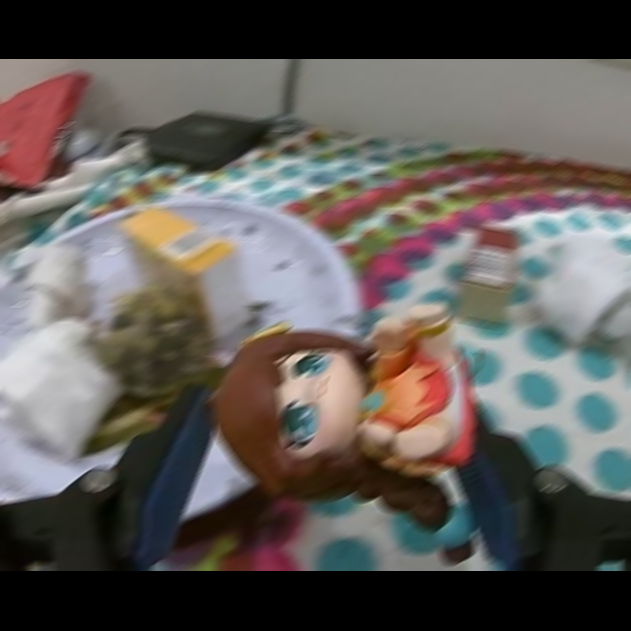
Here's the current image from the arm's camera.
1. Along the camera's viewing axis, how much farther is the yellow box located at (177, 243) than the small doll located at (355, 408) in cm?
Approx. 14.5 centimeters
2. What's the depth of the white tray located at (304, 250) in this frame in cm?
Approx. 28.0 centimeters
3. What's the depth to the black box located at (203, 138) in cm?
Approx. 42.6 centimeters
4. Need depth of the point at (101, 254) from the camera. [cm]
Approx. 31.4 centimeters
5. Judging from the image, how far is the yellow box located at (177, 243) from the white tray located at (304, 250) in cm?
Approx. 8.2 centimeters
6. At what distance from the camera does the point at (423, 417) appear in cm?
Approx. 8.2 centimeters
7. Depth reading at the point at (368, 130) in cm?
Approx. 45.4 centimeters
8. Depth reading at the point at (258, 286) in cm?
Approx. 28.3 centimeters
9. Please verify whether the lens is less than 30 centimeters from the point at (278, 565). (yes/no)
Yes
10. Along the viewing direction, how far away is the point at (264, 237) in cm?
Approx. 30.5 centimeters
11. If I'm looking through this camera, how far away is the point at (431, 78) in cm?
Approx. 39.3 centimeters
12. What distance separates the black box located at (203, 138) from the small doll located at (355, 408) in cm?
Approx. 41.1 centimeters
